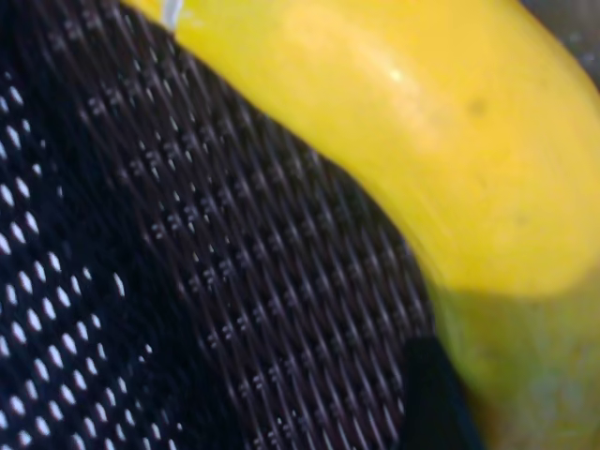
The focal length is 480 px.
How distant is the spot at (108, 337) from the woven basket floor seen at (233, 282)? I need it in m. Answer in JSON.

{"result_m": 0.061}

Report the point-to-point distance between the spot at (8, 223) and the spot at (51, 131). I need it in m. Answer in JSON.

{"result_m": 0.043}

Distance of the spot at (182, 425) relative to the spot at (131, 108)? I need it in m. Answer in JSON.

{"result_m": 0.148}

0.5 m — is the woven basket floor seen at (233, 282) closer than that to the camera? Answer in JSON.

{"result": true}

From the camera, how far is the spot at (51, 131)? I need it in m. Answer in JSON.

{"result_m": 0.200}

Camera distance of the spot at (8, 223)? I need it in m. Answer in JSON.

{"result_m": 0.204}

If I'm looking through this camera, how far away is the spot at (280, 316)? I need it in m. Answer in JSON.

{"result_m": 0.227}

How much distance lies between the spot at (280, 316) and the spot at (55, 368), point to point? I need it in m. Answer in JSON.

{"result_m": 0.103}

